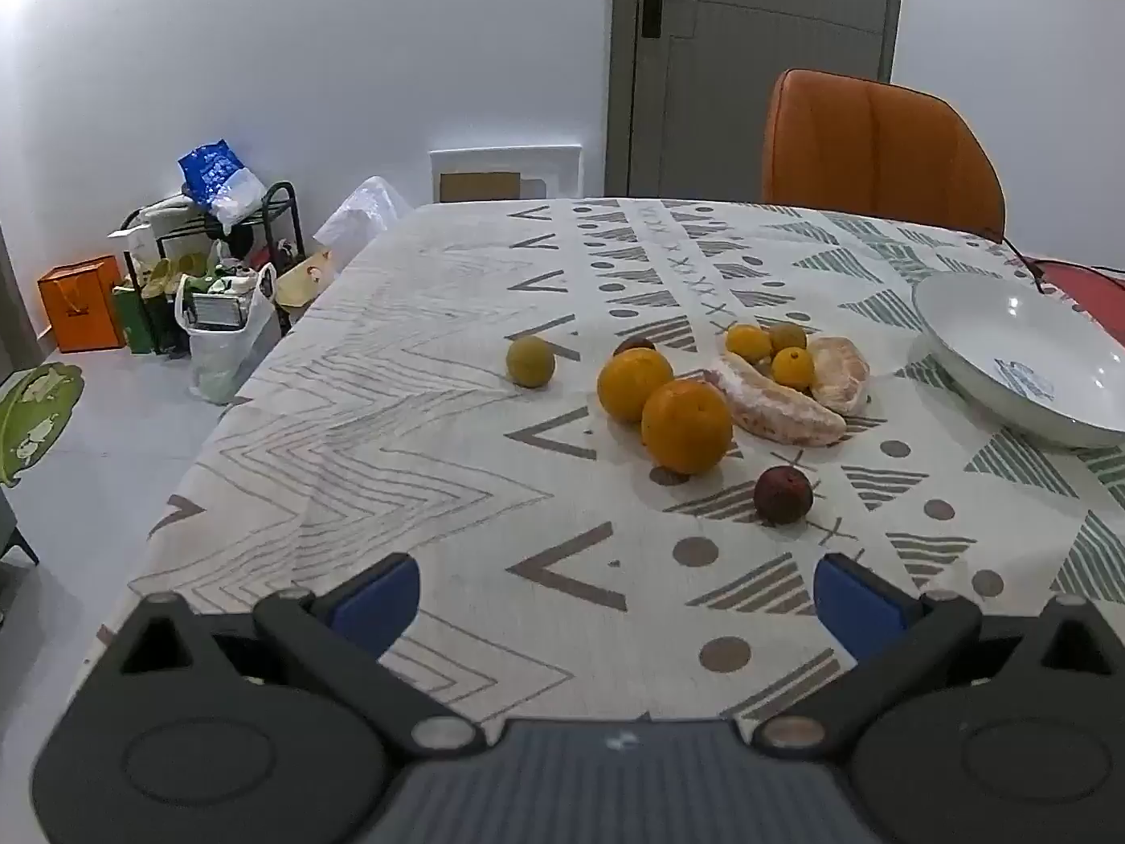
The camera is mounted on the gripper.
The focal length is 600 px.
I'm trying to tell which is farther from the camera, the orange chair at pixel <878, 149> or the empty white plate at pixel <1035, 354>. the orange chair
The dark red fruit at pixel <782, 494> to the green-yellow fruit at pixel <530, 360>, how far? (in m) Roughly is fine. about 0.15 meters
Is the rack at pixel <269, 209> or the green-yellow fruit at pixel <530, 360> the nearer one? the green-yellow fruit
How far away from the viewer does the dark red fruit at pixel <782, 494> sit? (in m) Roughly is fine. about 0.25 meters
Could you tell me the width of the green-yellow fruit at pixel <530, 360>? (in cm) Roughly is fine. about 3 centimeters
